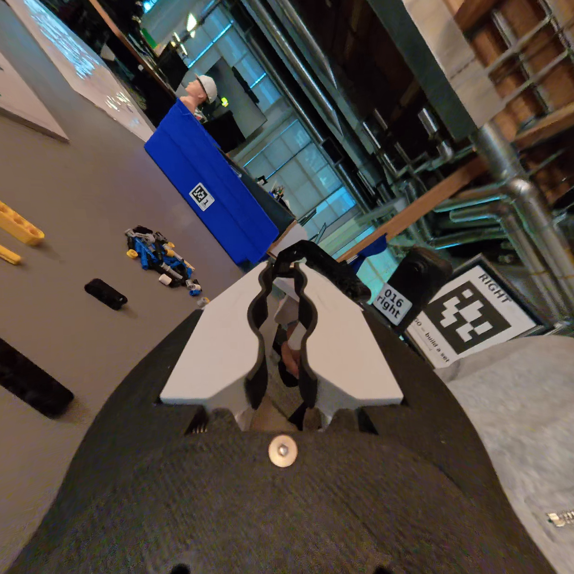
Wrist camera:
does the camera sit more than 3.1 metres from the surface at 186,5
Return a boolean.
true

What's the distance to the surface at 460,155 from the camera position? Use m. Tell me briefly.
Estimated at 2.7 metres.

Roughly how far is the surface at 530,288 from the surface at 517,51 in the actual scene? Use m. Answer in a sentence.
My estimate is 2.3 metres.

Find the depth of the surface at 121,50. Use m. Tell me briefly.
1.7 metres.

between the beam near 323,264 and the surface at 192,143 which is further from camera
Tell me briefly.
Looks like the surface at 192,143.

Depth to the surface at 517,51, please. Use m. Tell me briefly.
About 2.2 metres.

